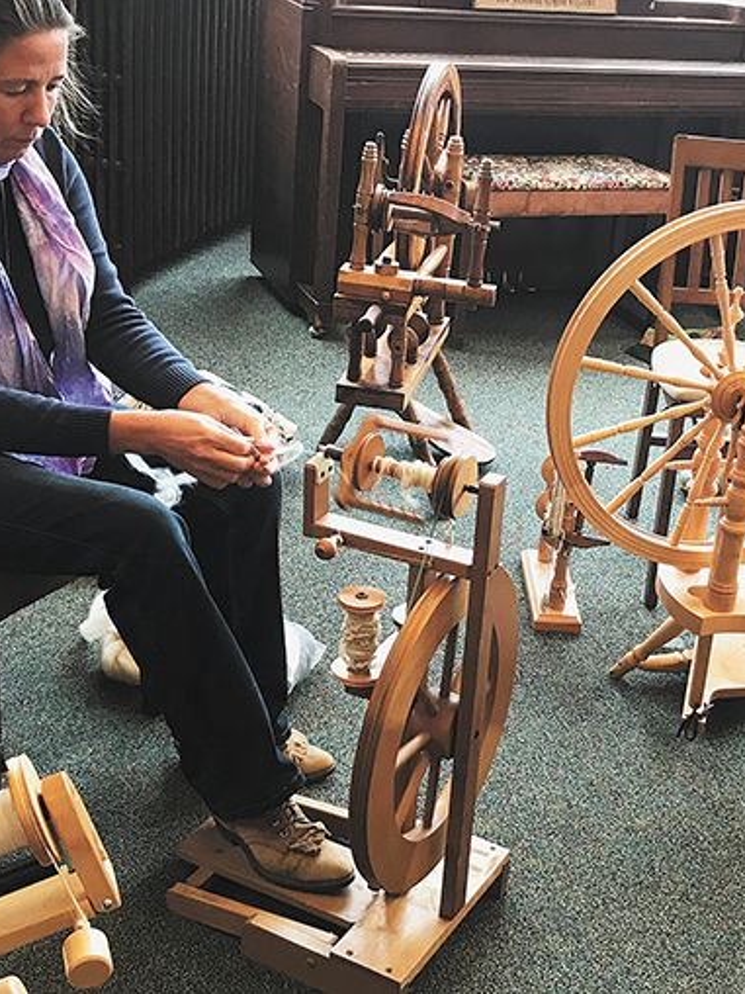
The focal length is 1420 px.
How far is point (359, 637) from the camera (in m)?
1.610
